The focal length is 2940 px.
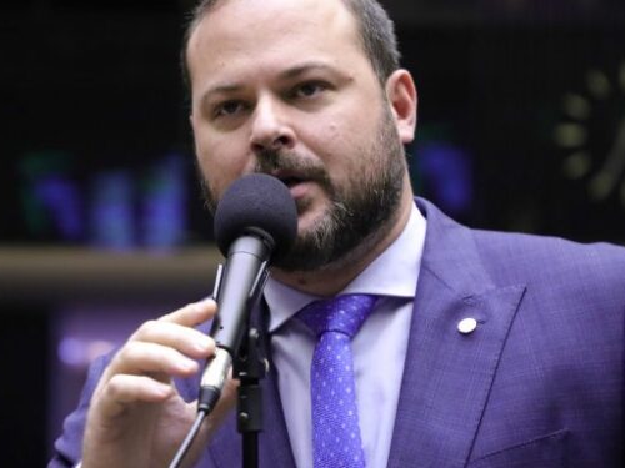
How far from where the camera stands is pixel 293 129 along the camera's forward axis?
14.5 ft

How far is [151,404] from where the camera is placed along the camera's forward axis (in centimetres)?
397

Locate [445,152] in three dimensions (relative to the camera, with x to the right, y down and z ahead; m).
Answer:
(0.58, -0.35, 12.76)

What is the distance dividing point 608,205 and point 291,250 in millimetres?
8718

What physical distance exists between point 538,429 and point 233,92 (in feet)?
2.51

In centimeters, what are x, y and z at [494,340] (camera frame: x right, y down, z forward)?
(27, 16, 444)

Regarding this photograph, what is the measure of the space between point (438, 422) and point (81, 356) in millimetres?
9349

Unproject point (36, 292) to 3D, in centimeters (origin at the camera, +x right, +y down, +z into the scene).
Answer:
(-128, 27, 1357)

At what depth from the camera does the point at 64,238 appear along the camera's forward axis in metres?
13.2

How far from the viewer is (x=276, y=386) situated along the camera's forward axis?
15.2 ft

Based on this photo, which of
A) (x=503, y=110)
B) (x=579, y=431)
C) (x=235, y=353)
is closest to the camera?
(x=235, y=353)

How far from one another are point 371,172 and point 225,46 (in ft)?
1.01

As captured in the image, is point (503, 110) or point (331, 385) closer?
point (331, 385)

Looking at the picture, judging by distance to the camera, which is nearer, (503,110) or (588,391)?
(588,391)

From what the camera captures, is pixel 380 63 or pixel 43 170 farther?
pixel 43 170

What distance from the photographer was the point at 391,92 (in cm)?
496

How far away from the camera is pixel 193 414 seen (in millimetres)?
4217

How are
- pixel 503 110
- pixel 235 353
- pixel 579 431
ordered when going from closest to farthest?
pixel 235 353
pixel 579 431
pixel 503 110

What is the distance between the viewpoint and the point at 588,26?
1272 cm

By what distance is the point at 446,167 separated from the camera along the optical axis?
12.7 m

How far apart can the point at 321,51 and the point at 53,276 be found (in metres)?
8.90

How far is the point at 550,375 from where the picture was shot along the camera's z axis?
4.31 m

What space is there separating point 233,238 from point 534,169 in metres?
8.96
